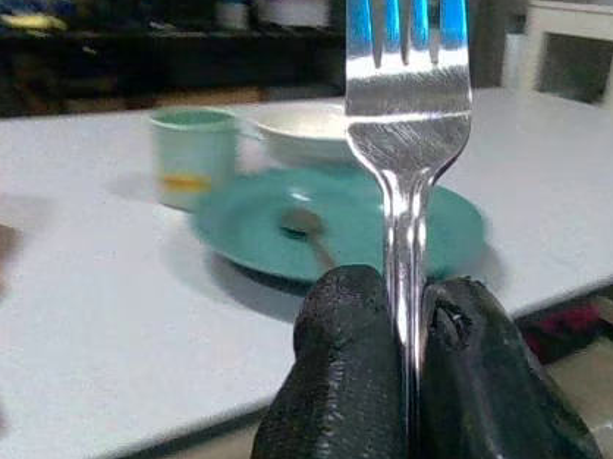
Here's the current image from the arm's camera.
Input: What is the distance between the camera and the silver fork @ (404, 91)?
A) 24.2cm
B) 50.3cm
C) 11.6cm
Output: C
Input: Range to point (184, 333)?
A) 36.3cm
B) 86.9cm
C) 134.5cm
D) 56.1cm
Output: A
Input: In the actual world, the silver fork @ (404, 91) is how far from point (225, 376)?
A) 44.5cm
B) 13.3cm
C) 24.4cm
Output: C
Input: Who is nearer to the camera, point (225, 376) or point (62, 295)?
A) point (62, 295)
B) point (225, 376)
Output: B
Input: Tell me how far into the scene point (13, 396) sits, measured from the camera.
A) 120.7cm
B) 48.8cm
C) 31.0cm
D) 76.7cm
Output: C
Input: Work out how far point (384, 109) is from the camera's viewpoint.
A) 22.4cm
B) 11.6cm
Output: B
